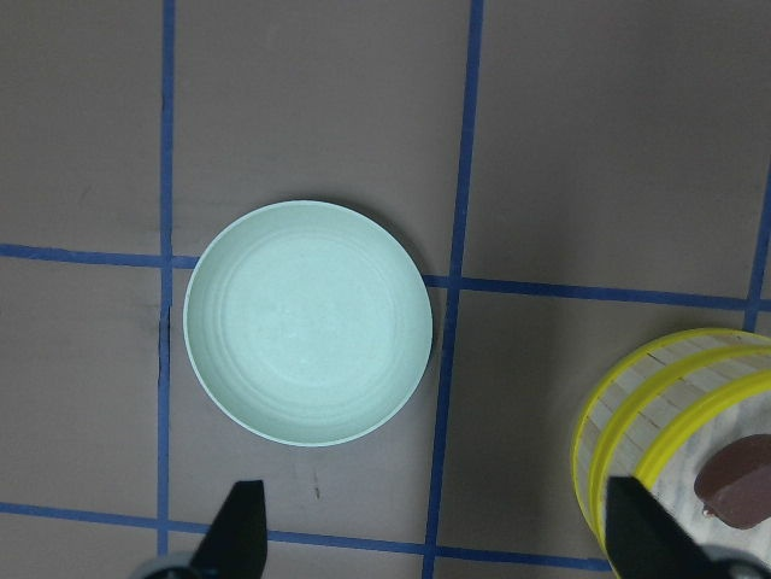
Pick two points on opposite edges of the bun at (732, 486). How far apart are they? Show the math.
Actual size: about 5.7 cm
Edge pixels: (732, 443), (732, 526)
Apparent size = 526 - 443 = 83 px
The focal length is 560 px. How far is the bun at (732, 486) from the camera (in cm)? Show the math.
Distance = focal length * actual size / apparent size = 560 * 5.7 / 83 = 38.5 cm
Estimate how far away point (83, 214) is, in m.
0.47
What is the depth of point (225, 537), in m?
0.12
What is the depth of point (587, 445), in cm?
44.3
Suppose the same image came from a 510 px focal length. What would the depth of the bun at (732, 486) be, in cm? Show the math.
Distance = focal length * actual size / apparent size = 510 * 5.7 / 83 = 35.0 cm
